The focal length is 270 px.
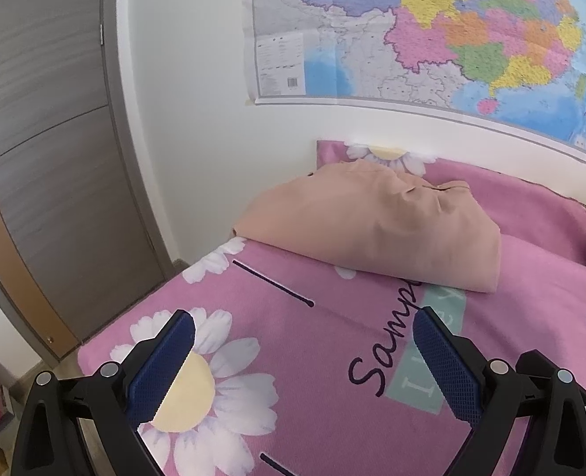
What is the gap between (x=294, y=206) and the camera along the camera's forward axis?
35.2 centimetres

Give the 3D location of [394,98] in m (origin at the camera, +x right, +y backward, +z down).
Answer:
(0.176, -0.409, -0.242)

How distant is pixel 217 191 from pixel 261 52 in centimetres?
47.6

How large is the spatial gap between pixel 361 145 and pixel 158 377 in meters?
0.50

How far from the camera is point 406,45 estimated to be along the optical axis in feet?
1.11

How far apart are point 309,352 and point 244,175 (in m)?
0.61

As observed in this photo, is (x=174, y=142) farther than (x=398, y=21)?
Yes

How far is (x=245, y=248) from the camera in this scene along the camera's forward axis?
13.46 inches

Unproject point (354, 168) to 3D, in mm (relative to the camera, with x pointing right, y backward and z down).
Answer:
(103, -444, -117)

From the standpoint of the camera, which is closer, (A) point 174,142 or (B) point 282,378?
(B) point 282,378

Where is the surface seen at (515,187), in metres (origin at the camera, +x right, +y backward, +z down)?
(0.365, -0.335, -0.081)

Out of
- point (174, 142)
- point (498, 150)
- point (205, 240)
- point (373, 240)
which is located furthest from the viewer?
point (205, 240)

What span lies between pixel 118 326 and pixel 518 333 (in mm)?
414

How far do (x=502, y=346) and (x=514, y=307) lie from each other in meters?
0.06

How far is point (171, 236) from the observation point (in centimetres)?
127.6

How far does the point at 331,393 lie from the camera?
7.27 inches

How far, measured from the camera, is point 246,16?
0.47 m

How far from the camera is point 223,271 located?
0.31 metres

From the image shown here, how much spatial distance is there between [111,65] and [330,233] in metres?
1.12

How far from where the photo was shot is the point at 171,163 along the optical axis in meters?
0.97

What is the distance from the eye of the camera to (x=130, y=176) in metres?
1.02

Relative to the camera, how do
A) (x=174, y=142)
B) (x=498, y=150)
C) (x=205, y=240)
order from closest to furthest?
(x=498, y=150)
(x=174, y=142)
(x=205, y=240)

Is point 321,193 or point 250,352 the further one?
point 321,193
